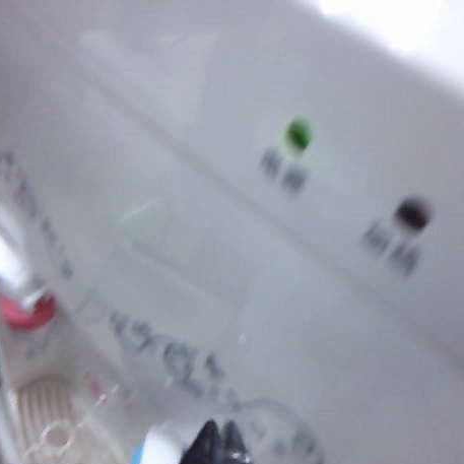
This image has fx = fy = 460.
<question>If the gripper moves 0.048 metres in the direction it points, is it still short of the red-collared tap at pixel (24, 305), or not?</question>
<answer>yes</answer>
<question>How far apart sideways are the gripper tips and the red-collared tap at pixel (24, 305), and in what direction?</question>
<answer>It's 0.10 metres to the left.</answer>
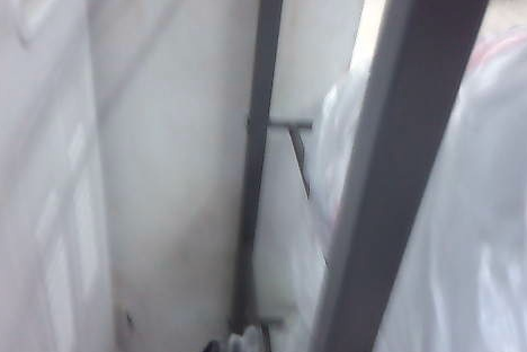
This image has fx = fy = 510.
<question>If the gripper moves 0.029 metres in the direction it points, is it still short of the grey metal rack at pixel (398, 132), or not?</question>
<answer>yes</answer>
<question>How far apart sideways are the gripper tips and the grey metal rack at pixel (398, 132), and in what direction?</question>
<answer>It's 0.04 metres to the right.</answer>
